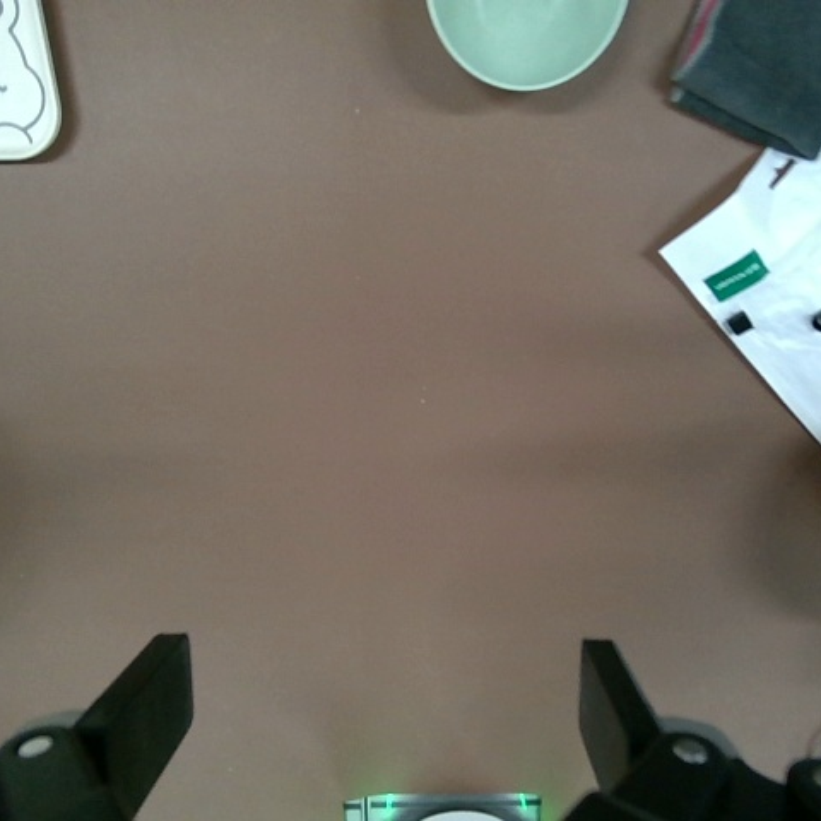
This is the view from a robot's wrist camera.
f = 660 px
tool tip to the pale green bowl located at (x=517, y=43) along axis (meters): 0.300
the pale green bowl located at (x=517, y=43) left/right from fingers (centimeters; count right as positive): +6.7
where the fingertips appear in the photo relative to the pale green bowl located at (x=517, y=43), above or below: below
